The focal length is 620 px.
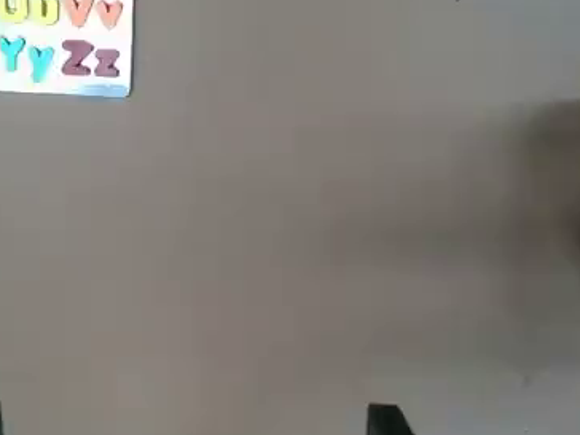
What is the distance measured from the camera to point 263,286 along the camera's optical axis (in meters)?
0.638

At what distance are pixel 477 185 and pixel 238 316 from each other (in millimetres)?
273

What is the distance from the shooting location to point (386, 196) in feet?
2.058

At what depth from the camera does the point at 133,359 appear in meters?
0.646

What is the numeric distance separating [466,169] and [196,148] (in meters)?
0.265

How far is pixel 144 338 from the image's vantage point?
2.105 ft

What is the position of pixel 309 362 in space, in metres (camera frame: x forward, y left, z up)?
(0.661, -0.020, -0.153)

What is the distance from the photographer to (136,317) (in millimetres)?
635

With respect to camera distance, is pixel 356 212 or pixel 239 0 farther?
pixel 356 212

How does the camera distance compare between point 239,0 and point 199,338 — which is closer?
point 239,0

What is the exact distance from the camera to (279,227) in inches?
24.62

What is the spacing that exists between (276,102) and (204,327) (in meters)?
0.243

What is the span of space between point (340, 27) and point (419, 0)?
0.252 ft

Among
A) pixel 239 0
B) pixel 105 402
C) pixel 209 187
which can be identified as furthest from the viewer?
pixel 105 402

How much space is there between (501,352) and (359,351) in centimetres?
14.8

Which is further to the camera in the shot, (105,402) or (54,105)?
(105,402)

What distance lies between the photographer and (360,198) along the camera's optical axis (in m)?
0.626

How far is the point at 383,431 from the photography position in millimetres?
133

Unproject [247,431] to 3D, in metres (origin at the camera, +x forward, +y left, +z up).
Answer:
(0.674, 0.047, -0.233)

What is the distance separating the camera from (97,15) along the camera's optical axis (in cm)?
56.1

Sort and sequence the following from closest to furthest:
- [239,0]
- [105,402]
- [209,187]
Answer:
[239,0] → [209,187] → [105,402]

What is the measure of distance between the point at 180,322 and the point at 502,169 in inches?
14.07

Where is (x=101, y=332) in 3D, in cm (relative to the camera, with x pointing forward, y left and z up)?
(63.6, 19.9, -12.1)
